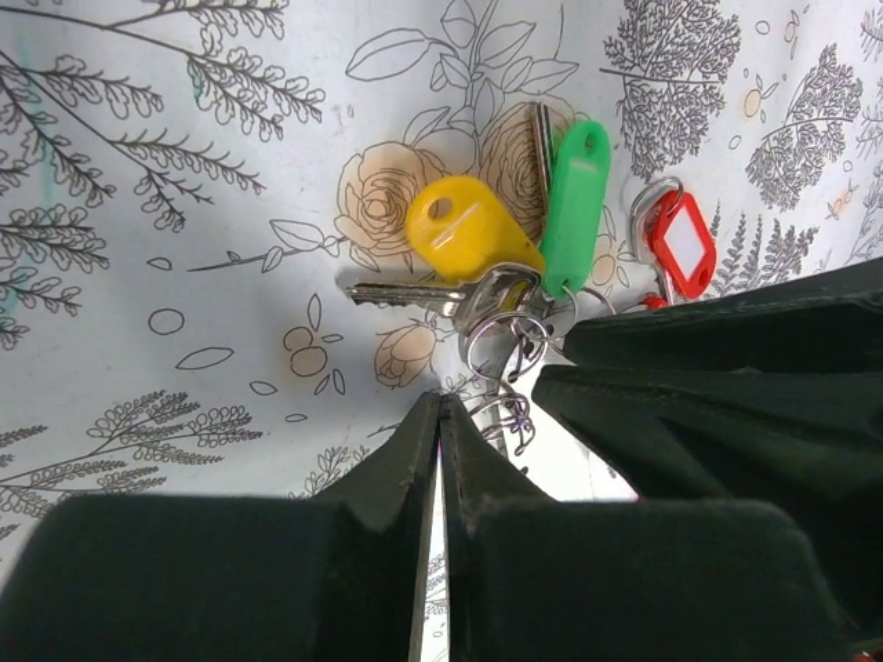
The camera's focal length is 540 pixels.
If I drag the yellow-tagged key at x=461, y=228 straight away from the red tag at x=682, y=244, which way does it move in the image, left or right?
left
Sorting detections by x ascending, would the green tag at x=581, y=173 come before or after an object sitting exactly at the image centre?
after
